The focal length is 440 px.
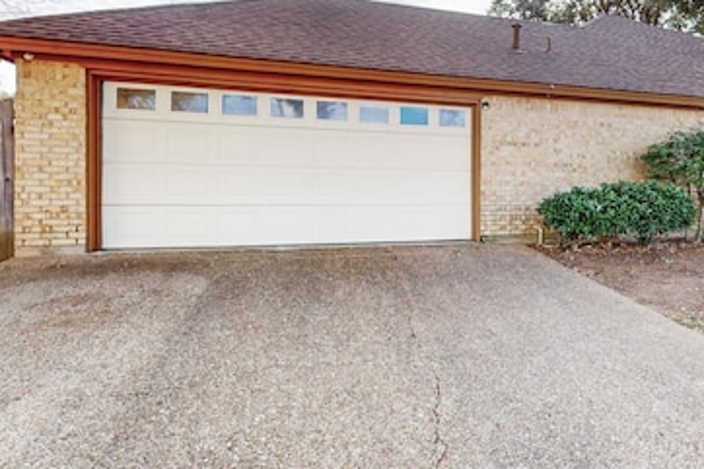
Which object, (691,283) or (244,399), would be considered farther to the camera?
(691,283)

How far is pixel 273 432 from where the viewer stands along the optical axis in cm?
243

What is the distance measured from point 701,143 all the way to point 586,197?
234 centimetres

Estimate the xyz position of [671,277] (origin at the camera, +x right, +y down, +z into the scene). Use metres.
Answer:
(4.02, 0.53, 4.86)

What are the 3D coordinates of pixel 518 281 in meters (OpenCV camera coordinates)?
(1.95, 0.51, 4.79)

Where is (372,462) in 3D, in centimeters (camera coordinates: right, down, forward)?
(14, 102, 216)

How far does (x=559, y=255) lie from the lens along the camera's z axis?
5876mm

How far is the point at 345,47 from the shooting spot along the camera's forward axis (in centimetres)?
642

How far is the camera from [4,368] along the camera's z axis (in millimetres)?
3347

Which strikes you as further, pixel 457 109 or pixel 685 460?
pixel 457 109

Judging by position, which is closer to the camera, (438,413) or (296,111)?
(438,413)

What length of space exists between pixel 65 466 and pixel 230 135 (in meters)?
4.43

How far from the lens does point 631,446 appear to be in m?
2.09

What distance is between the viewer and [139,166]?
6.08m

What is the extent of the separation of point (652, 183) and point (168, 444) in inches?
276

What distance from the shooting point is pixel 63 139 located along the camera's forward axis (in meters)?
5.89

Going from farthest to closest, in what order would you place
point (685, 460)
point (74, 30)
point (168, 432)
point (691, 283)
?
point (74, 30) > point (691, 283) > point (168, 432) > point (685, 460)

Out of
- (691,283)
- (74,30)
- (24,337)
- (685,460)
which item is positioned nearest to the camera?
(685,460)

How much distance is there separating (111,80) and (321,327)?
4.37 meters

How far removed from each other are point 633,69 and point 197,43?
744cm

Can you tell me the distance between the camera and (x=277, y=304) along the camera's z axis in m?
4.25

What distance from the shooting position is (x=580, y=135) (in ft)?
21.7

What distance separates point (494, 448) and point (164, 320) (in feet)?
9.36
